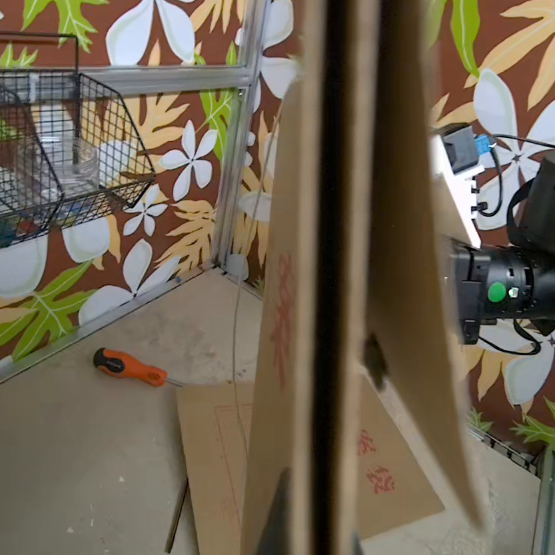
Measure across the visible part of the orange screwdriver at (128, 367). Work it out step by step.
Actual span ≈ 11.2 cm
Endpoints: (93, 358), (168, 377)
Span in the image = √((168 − 93)² + (377 − 358)²) = 77 px
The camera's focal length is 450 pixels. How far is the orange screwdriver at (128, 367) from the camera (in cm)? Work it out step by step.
Depth = focal length × actual span / span in the image = 450 × 11.2 / 77 = 65.5 cm
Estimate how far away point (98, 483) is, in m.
0.55
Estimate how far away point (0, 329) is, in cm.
64.3
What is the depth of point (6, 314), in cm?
64.1
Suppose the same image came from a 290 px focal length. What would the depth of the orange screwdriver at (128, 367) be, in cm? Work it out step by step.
Depth = focal length × actual span / span in the image = 290 × 11.2 / 77 = 42.2 cm
